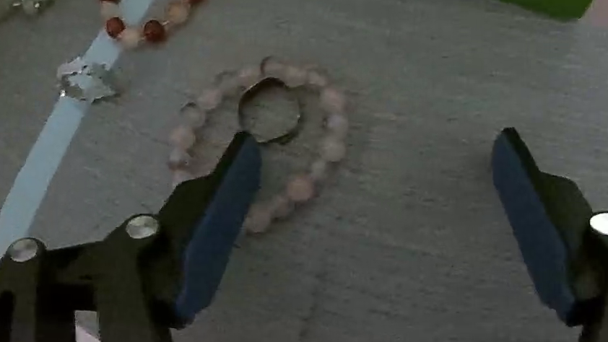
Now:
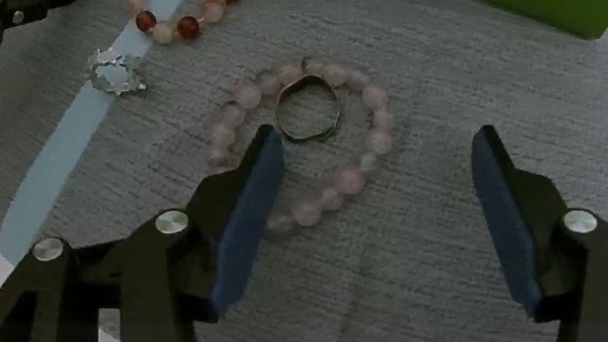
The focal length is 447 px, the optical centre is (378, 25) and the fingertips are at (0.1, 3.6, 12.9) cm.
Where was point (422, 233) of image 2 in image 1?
[384, 237]
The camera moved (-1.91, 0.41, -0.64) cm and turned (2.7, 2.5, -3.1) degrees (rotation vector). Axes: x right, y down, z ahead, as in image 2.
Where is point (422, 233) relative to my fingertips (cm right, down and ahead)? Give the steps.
In image 1: (384, 237)
Lens distortion: noticeable, but triangulation still works here
With the camera's turn undone = (384, 237) rotated by (-2.7, -2.5, 3.1) degrees = (352, 263)
Shift in x = 352 - 422 = -70 px
Pixels from centre = 352 - 378 = -26 px
Depth = (focal length * move right - pixels from centre * move ahead) / shift = (447 * (-1.91) - (-26) * (-0.64)) / (-70) = (-853.77 - 16.64) / (-70) = -870.41 / (-70) = 12.4 cm
Right of the camera ≈ 1.3 cm
Down from the camera ≈ 6.3 cm
From the fingertips = (right, down, depth) - fingertips = (1.3, 6.3, 12.4) - (0.1, 3.6, 12.9) = (1.2, 2.7, -0.5) cm
Is that point where the fingertips would close? no
